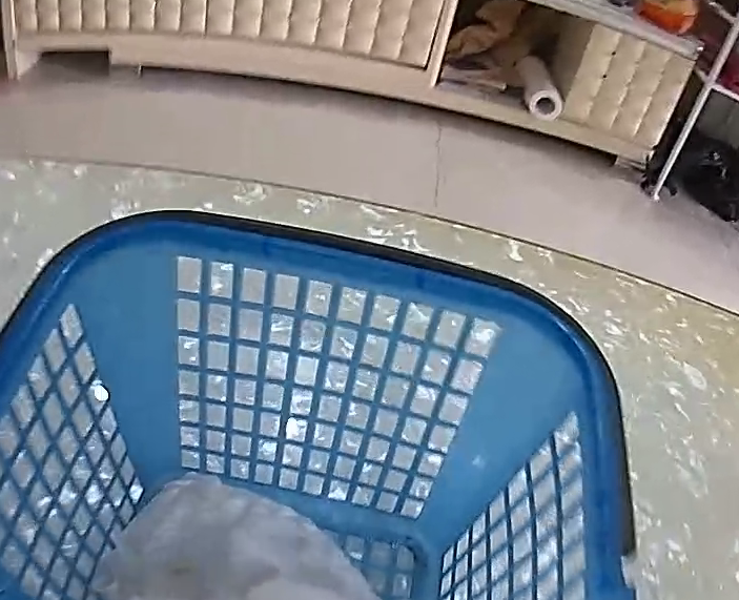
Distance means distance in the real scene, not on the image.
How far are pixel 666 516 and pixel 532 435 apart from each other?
0.163 meters

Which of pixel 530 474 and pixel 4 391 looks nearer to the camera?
pixel 4 391

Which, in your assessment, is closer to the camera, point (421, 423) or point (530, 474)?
point (530, 474)

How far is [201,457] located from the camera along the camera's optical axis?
0.902 feet

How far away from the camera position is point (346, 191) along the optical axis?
1.274m

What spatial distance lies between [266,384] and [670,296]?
362 mm

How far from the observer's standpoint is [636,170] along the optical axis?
160.8 centimetres

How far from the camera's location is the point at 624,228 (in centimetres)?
139.8

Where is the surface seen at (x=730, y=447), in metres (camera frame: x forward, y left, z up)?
(0.377, -0.242, -0.084)

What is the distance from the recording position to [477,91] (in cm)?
155.1

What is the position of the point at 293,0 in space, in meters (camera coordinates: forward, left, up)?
(1.407, 0.166, 0.723)

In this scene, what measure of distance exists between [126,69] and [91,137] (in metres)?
0.354

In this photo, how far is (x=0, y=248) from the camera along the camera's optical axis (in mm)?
399

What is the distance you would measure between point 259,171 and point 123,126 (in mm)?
363

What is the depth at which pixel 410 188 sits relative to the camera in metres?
1.315

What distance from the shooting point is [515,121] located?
155.6 centimetres

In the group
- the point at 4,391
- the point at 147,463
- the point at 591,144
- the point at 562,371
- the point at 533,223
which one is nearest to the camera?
the point at 4,391

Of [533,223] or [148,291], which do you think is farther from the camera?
[533,223]

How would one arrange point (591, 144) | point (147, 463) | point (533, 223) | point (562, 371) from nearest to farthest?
1. point (562, 371)
2. point (147, 463)
3. point (533, 223)
4. point (591, 144)

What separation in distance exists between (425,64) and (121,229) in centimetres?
142.0

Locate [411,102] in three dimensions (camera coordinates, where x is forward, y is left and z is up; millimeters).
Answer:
(1615, -107, 517)

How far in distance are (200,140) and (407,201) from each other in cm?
46.0

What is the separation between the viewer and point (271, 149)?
134.4cm
